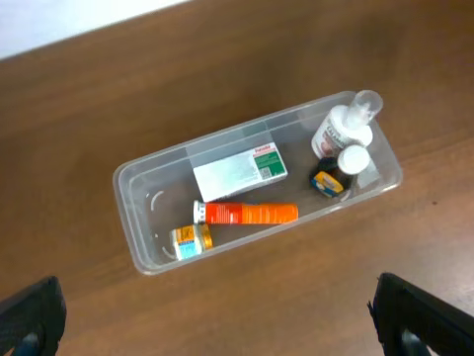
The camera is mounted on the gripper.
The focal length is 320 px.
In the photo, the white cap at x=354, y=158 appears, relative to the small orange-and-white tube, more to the right.
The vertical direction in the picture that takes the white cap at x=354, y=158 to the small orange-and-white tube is down.
